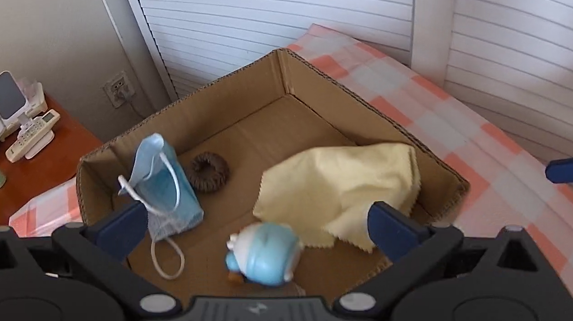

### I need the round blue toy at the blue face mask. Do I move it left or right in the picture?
left

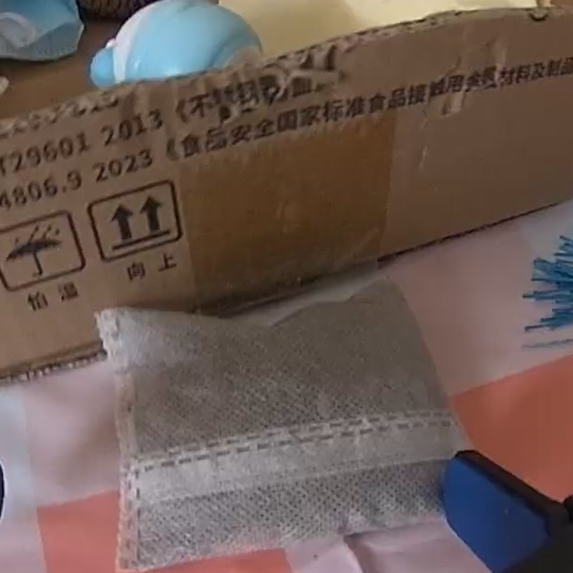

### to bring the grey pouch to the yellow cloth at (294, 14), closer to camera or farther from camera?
farther

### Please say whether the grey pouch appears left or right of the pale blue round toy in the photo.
right

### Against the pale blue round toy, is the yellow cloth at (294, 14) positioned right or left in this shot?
right

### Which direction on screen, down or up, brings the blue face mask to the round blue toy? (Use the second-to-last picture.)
down

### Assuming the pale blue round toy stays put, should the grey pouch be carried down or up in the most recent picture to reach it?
up

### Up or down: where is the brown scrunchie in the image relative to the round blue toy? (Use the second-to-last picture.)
up

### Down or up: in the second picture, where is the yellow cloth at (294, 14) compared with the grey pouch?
up

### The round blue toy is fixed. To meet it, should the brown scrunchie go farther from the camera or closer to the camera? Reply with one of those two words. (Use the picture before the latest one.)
closer

